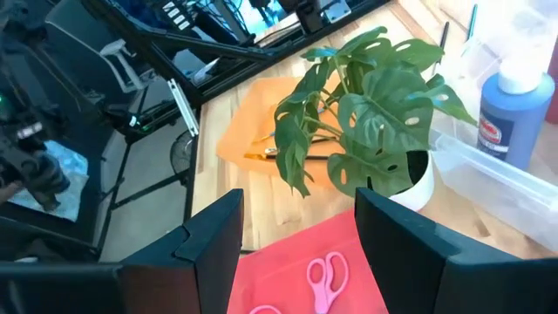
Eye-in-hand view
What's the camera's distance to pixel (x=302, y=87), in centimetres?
Approximately 29.7 centimetres

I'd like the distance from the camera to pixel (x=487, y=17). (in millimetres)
Approximately 473 millimetres

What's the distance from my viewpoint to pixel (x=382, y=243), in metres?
Approximately 0.085 metres

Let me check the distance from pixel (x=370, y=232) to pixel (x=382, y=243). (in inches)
Approximately 0.3 inches

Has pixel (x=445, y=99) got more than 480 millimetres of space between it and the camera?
No

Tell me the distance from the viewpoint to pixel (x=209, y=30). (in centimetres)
Approximately 179.5 centimetres

